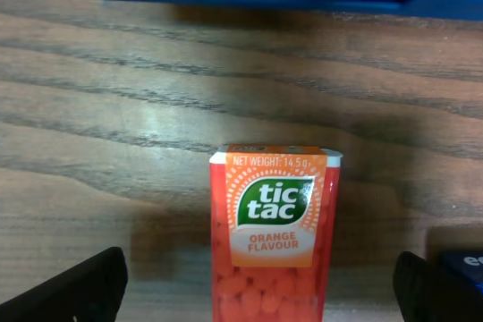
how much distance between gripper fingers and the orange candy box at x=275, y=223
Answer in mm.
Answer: 21 mm.
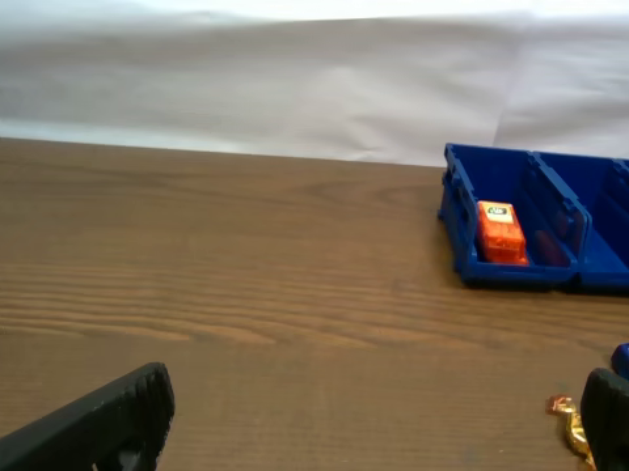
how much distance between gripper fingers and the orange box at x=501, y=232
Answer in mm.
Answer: 326 mm.
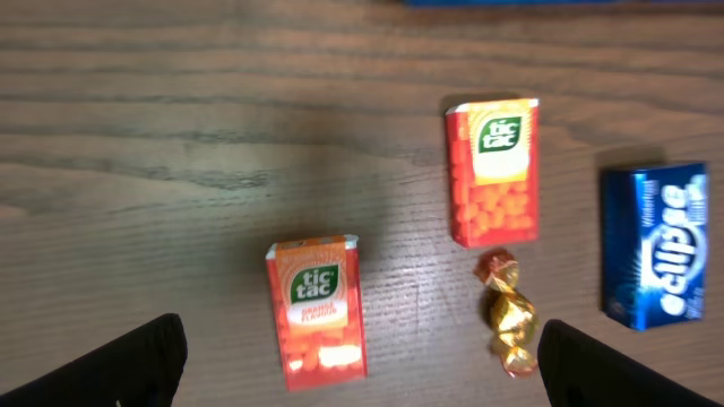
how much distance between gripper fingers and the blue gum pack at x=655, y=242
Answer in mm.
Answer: 159 mm.
